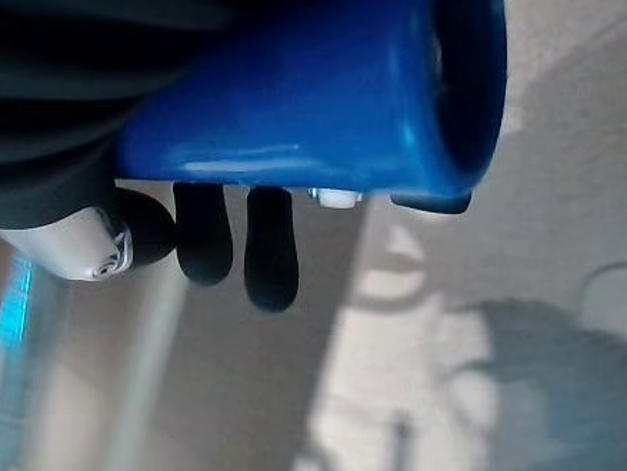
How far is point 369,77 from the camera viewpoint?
0.062 m

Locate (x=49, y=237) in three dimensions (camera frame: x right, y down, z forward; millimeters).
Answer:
(-53, 0, 88)

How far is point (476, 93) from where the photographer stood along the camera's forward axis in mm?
74

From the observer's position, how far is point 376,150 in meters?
0.066

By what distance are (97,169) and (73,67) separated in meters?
0.031

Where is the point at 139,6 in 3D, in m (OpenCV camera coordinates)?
(-0.021, -0.027, 0.054)

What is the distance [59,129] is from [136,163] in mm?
28

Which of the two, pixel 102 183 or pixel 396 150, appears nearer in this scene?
pixel 396 150

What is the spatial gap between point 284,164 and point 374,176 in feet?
0.050

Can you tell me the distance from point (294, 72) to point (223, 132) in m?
0.017

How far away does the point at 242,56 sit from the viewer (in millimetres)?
71

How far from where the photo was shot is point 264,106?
0.233ft

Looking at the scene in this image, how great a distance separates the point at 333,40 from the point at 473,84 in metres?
0.025

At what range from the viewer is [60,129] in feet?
0.205

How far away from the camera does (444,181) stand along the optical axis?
67mm

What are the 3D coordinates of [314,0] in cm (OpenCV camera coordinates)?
(0.0, -3.3, 6.5)

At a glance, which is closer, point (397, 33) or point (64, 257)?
point (397, 33)

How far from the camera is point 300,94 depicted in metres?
0.068

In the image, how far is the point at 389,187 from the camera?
7.1cm

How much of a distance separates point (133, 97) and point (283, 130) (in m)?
0.023
